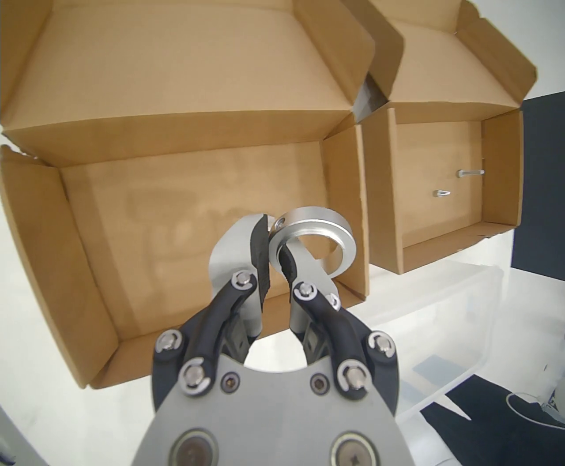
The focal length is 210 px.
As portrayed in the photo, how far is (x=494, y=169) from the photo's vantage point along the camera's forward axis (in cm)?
37.8

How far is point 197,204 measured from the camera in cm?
24.3

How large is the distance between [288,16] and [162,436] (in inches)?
16.37

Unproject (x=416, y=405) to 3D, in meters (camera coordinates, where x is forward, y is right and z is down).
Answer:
(0.336, 0.242, 0.289)

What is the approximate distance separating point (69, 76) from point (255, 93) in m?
0.162

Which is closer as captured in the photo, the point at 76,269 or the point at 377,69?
the point at 76,269

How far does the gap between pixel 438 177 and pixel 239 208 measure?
1.176ft

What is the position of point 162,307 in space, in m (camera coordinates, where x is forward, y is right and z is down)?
(0.249, -0.136, 0.086)

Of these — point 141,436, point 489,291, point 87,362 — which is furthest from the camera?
point 489,291

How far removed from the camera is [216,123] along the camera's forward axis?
0.635ft

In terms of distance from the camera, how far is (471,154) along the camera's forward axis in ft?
1.251

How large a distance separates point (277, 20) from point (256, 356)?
0.459 metres

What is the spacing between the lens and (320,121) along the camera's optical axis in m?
0.227

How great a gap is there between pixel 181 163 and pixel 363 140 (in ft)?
0.761

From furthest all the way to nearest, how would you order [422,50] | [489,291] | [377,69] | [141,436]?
[489,291], [422,50], [141,436], [377,69]

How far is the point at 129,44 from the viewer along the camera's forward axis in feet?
0.622

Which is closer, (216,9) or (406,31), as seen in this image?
(216,9)

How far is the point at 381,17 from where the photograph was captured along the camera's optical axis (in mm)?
209

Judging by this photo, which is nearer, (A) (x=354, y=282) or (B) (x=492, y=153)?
(A) (x=354, y=282)

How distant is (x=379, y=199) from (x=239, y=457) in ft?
0.956

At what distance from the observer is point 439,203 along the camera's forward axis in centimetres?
37.6

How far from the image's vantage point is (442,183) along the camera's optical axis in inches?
14.54

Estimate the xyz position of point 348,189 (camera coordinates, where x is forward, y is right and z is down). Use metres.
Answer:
(0.255, 0.088, -0.057)
